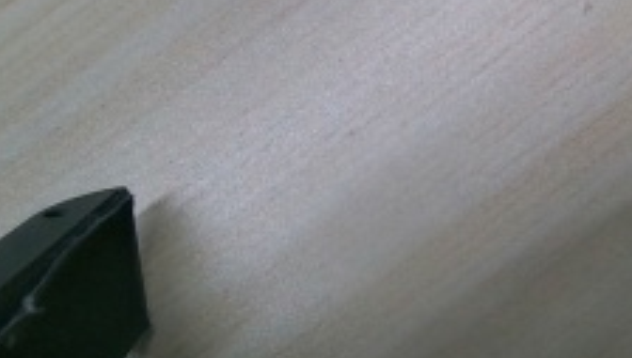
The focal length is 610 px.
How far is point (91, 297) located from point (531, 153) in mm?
68

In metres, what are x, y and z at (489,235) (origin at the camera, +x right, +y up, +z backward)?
(0.028, -0.009, -0.097)

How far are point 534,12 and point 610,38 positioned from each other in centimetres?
1.4

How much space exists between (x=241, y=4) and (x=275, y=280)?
4.7 cm

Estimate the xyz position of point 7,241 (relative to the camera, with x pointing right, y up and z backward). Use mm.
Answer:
(-34, -7, -72)

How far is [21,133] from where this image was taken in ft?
0.347

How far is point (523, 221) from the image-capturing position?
0.097 metres

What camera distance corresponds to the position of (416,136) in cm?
10.0

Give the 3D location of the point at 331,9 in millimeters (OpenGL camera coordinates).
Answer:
(3, 29, -104)

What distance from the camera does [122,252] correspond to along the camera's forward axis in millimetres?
82

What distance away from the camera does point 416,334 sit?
0.097 metres

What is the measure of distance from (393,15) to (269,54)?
2.2 cm

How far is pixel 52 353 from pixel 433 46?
71 mm

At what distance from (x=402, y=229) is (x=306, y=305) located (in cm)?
2.0

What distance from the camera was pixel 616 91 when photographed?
0.098 metres

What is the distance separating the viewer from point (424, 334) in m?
0.097

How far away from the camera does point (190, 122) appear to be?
104mm

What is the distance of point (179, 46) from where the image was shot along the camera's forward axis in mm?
105
